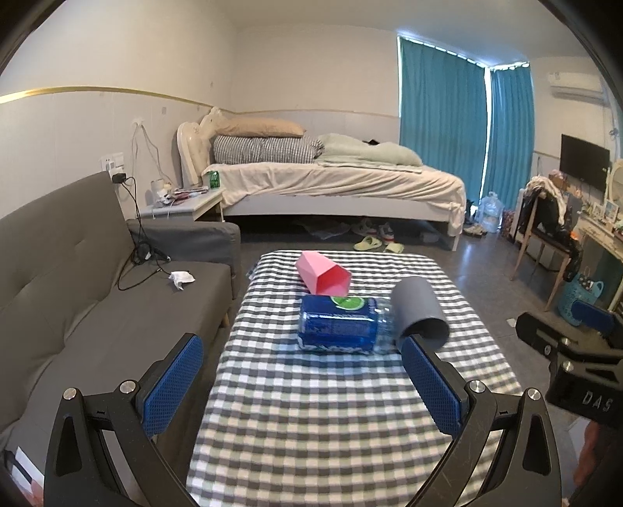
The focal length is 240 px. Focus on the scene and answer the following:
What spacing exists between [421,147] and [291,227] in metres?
2.27

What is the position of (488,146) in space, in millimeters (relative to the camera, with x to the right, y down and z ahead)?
(2904, -1885, 2520)

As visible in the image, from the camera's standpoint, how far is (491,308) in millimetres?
1080

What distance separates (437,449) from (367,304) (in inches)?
7.42

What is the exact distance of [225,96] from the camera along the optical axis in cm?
212.7

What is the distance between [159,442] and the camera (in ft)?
1.08

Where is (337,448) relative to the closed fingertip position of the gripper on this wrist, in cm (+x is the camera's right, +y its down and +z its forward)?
(3.4, 13.6, 4.7)

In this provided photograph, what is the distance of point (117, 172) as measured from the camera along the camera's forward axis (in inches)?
33.52

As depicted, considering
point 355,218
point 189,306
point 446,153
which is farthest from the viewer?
point 446,153

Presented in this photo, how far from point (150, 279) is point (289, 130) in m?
1.48

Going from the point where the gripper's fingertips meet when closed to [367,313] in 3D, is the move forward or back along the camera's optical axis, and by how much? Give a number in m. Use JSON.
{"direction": "forward", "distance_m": 0.127}

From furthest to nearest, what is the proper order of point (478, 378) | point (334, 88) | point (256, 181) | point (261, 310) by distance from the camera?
point (334, 88) > point (256, 181) > point (261, 310) > point (478, 378)

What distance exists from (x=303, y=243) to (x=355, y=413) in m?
1.63

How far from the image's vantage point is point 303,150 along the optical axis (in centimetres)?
162.7

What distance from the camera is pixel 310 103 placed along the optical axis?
2541 millimetres

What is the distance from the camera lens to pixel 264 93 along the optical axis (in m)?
2.47

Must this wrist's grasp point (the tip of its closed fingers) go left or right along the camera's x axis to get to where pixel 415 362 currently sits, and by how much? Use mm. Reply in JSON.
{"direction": "right", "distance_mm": 51}

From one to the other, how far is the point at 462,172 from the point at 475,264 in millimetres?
2162

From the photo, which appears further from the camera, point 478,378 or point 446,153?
point 446,153

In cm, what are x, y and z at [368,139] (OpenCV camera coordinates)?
(85.9, -166.8, 273.5)

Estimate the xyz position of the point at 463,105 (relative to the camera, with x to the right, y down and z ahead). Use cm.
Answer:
(236.2, -237.4, 231.3)

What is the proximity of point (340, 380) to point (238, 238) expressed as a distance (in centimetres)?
79.9

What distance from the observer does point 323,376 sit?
256 mm

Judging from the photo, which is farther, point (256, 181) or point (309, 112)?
point (309, 112)

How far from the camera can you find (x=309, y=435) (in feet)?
0.63

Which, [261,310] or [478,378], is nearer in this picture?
[478,378]

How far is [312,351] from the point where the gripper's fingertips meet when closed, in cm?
17.4
